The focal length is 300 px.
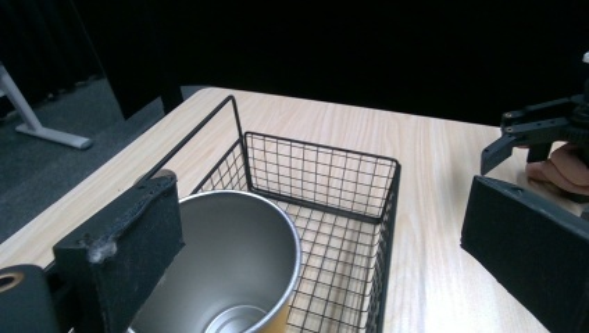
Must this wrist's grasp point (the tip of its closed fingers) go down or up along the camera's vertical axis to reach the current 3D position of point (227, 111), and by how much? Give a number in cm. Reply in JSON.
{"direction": "up", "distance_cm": 9.5}

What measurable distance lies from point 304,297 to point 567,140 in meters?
0.273

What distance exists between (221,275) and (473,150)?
35.0 cm

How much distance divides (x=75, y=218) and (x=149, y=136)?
153mm

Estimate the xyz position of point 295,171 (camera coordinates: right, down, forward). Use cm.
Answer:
(0.1, 0.6, 36.5)

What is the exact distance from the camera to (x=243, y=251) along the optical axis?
0.640 ft

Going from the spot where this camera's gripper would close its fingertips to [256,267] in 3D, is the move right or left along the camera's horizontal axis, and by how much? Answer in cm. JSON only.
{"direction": "left", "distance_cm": 3.5}

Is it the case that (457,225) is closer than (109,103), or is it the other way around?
(457,225)

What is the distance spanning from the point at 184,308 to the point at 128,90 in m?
1.403

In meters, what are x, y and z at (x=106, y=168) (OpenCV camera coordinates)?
(-0.238, 0.002, 0.378)

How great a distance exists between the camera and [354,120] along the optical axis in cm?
45.1

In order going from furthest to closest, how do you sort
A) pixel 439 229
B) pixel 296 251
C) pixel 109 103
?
pixel 109 103
pixel 439 229
pixel 296 251

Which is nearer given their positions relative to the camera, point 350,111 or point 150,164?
point 150,164

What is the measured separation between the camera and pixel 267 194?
329 mm

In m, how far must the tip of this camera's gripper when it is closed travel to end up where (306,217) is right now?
0.198

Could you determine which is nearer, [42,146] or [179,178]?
[179,178]

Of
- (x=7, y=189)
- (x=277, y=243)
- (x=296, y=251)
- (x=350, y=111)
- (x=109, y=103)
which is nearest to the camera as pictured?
(x=296, y=251)

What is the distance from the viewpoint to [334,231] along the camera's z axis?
0.293 meters

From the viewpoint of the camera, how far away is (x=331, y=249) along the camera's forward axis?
0.278m

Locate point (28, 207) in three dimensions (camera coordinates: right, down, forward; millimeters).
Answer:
(-1086, 166, 1220)

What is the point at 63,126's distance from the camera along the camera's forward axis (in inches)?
66.64

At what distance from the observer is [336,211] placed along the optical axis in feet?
1.019

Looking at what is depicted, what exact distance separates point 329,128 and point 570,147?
0.264 m

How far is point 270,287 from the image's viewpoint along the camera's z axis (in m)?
0.205

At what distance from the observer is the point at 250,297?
8.79 inches

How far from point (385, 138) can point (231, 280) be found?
290 mm

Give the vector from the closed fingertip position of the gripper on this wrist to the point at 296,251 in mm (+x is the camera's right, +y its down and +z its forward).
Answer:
(-9, 32, 27)
